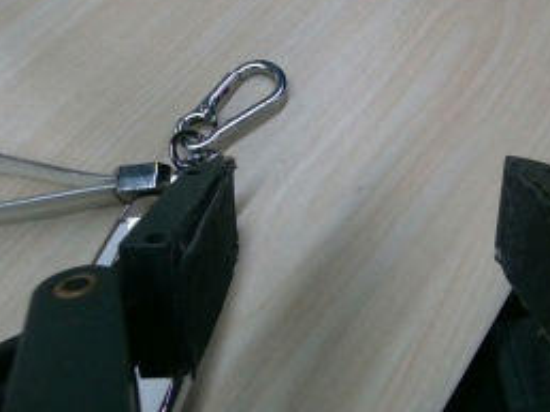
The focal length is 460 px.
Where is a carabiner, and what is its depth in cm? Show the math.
Location: (199, 139)
Edge pixels: (171, 145), (281, 71)
Size in pixels = sqrt((281 - 171)**2 + (145 - 71)**2) = 133 px
True size ~ 4.7 cm
Depth = focal length * true size / size in pixels = 460 * 4.7 / 133 = 16.3 cm
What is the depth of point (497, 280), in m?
0.147
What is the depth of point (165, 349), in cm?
7.0
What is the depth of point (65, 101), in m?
0.171
